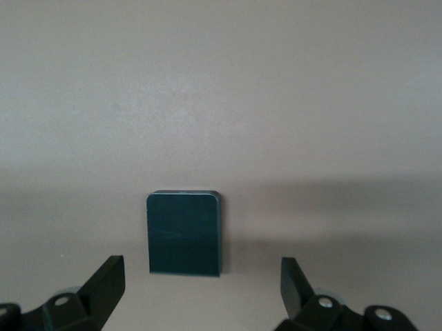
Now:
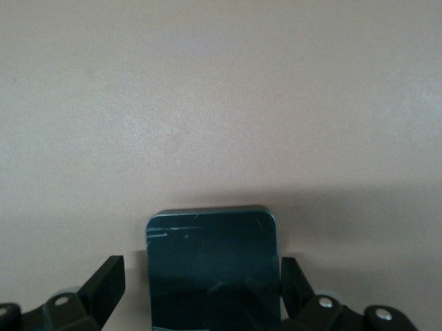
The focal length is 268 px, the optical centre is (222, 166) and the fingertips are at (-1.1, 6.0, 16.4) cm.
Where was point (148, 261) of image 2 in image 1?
[147, 228]
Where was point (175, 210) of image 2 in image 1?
[170, 190]
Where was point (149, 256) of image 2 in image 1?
[148, 225]
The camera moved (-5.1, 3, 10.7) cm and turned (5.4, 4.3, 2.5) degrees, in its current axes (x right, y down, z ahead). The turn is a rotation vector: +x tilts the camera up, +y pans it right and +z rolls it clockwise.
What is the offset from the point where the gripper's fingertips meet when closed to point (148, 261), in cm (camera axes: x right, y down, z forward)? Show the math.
Same point in image 1: (147, 228)
Lens distortion: small
Without the rotation = (147, 228) rotated by (-5.4, -4.3, -2.5) degrees = (126, 261)
Disparity in x = 126 − 148 = -22 px
Pixels from centre = 126 − 222 = -96 px
Depth = (focal length × move right − pixels from centre × move ahead) / disparity = (268 × (-5.1) − (-96) × 10.7) / (-22) = (-1366.8 − (-1027.2)) / (-22) = -339.6 / (-22) = 15.4 cm
Right of the camera = (x − centre x) × depth / focal length = (148 − 222) × 15.4 / 268 = -4.3 cm
Down from the camera = (y − centre y) × depth / focal length = (261 − 166) × 15.4 / 268 = 5.5 cm
Offset = (right, down, depth) − fingertips = (-4.3, 5.5, 15.4) − (-1.1, 6.0, 16.4) = (-3.2, -0.5, -1.0) cm
Would the fingertips close on that exact spot? maybe
